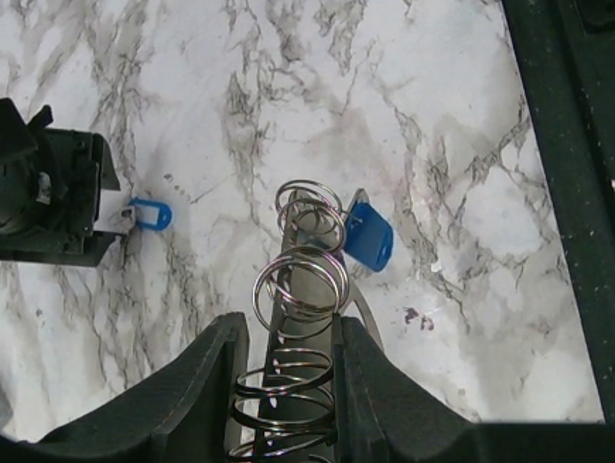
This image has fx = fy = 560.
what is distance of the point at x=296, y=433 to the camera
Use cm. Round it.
13 centimeters
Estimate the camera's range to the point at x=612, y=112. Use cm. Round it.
32 centimeters
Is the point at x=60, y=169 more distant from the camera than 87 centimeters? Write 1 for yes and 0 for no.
0
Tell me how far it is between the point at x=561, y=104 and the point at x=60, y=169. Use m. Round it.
0.31 meters
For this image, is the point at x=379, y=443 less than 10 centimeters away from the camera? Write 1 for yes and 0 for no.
1
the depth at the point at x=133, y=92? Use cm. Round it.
50 centimeters
